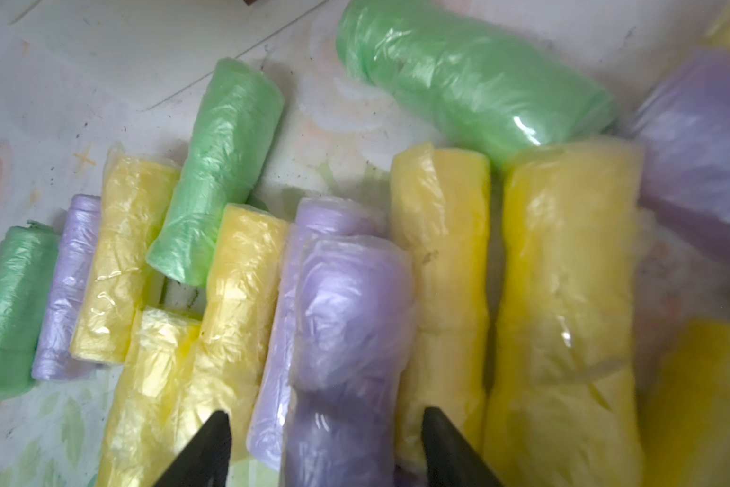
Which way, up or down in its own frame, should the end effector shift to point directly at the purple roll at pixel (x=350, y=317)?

up

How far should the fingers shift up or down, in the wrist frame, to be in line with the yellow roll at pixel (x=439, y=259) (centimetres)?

up by 3.5 cm

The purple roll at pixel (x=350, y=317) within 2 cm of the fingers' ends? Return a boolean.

false

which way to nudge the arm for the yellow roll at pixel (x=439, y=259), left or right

right

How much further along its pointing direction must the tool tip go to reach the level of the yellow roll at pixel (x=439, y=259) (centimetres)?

3.1 cm

